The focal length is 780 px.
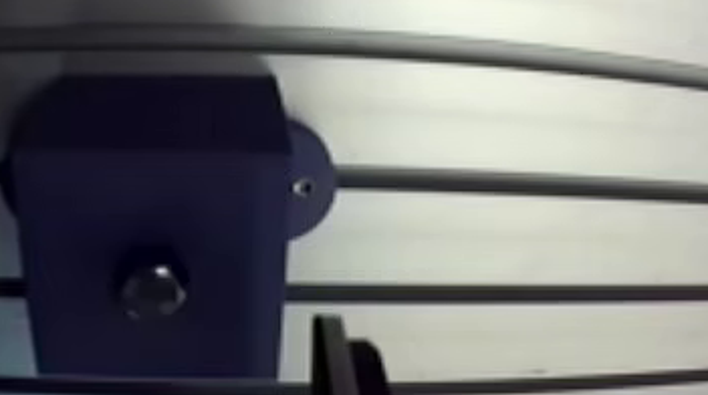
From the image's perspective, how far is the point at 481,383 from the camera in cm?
34.0

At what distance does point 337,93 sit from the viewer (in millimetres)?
269

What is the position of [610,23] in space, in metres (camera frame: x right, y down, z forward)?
(0.096, -0.065, 0.272)

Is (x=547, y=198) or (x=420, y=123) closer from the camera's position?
(x=420, y=123)

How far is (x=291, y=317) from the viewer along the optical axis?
1.013 feet

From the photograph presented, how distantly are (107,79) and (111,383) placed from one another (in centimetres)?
13.6

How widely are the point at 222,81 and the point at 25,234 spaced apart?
0.280 feet

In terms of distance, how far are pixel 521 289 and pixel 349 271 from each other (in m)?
0.08

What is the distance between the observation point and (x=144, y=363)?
22.1cm

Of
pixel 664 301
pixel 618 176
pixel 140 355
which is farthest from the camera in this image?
pixel 664 301

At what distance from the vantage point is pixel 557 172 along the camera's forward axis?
29.6 cm

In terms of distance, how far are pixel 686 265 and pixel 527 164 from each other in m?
0.10

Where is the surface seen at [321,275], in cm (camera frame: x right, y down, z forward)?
(-1.3, 3.0, 30.0)

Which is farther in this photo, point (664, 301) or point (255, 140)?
point (664, 301)

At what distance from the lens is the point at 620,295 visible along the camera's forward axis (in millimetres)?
331

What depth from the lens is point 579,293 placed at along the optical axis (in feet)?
1.07

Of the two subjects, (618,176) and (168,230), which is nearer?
(168,230)

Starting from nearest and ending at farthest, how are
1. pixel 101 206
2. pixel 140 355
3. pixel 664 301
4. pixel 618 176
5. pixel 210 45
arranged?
pixel 101 206 → pixel 140 355 → pixel 210 45 → pixel 618 176 → pixel 664 301

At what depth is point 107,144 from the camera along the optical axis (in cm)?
19.7

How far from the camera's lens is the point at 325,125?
10.79 inches

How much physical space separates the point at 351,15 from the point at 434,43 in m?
0.03

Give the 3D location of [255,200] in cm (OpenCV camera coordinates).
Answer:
(-2.6, 0.1, 20.5)

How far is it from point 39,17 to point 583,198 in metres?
0.22
